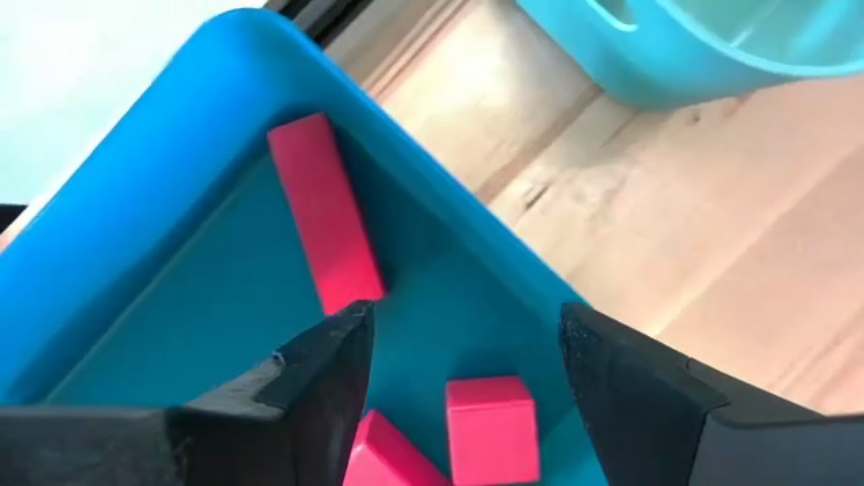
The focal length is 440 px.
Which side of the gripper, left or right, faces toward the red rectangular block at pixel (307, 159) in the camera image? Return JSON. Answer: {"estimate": "left"}
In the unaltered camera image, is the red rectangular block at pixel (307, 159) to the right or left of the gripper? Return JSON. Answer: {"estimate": "left"}
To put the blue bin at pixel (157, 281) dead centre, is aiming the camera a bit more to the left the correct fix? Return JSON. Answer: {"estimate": "yes"}
